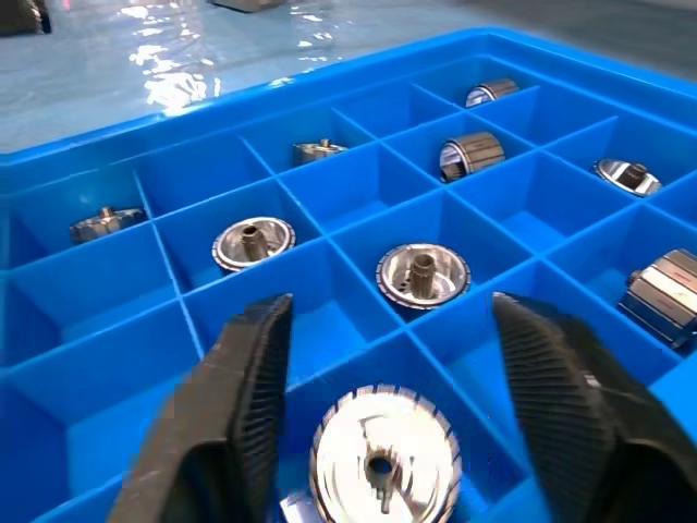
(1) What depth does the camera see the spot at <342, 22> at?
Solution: 49.1 cm
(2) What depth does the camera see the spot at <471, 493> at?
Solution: 12.3 cm
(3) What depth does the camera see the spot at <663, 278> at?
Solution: 13.9 cm
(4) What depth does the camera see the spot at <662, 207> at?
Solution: 17.1 cm
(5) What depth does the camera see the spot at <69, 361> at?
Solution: 13.4 cm
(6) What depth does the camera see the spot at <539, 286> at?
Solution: 14.8 cm
